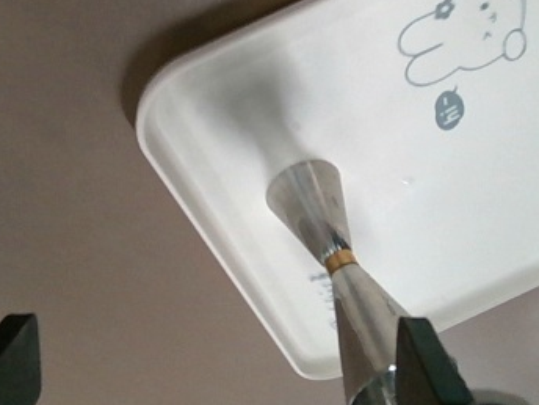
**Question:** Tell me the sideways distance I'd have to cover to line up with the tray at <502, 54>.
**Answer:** 0.130 meters to the right.

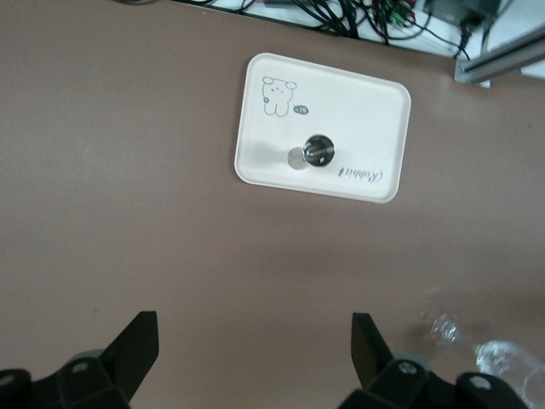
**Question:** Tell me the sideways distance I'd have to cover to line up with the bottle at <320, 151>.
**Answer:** 0.074 meters to the right.

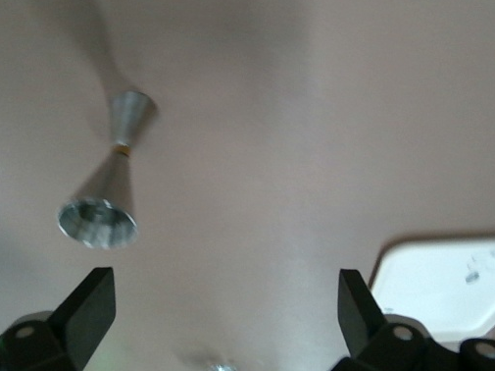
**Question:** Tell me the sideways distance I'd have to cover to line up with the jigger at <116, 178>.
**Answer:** 0.077 meters to the left.

